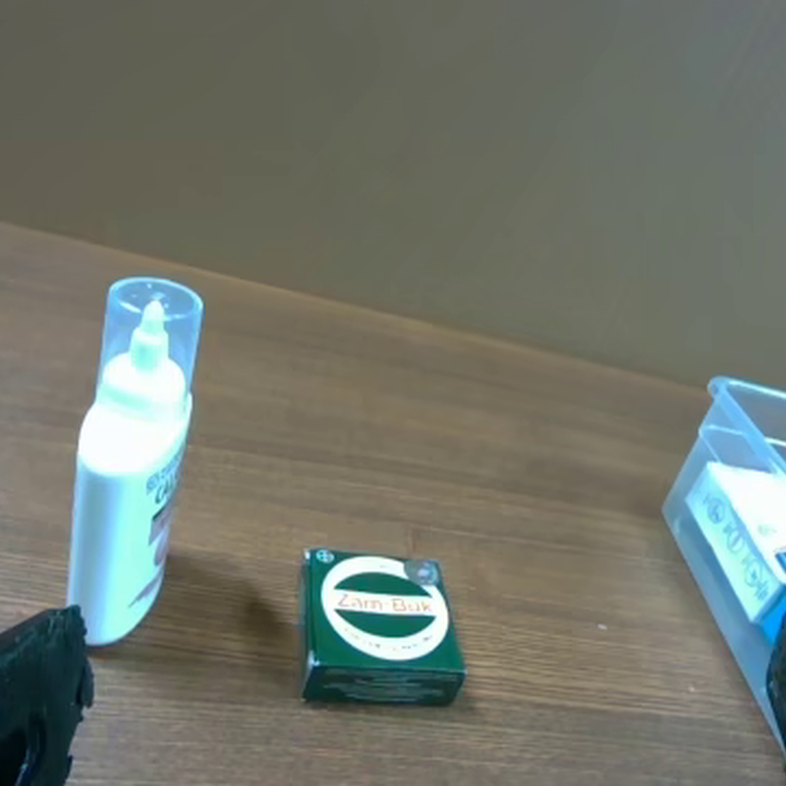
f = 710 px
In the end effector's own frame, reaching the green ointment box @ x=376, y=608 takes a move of 2.4 cm left, 13.7 cm down and 15.5 cm forward.
